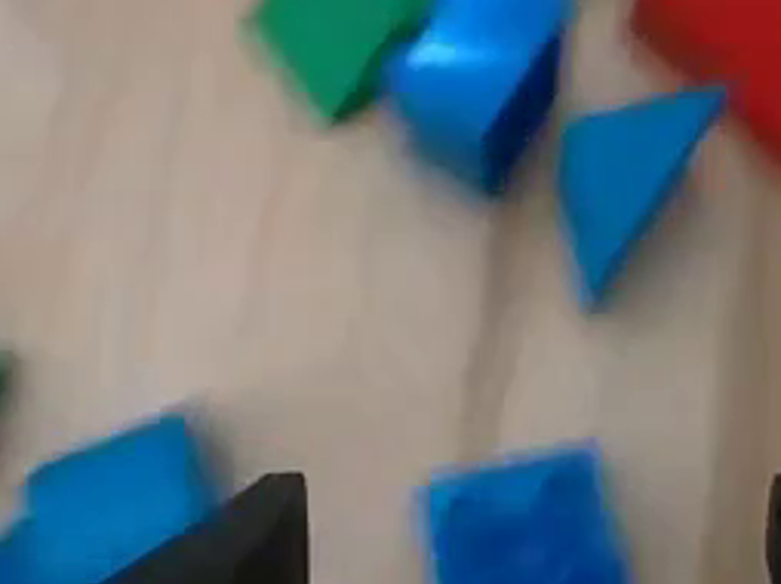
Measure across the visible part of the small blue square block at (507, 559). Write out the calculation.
Real span ≈ 3.4 cm
Endpoints: (433, 576), (622, 535)
Span in the image = √((622 - 433)² + (576 - 535)²) = 193 px
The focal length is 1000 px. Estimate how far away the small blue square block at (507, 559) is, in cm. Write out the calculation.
Depth = focal length · real span / span in the image = 1000 · 3.4 / 193 = 17.6 cm
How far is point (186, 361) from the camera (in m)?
0.197
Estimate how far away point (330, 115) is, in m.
0.202
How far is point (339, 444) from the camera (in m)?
0.192
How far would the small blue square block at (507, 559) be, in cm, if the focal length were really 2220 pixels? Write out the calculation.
Depth = focal length · real span / span in the image = 2220 · 3.4 / 193 = 39.1 cm
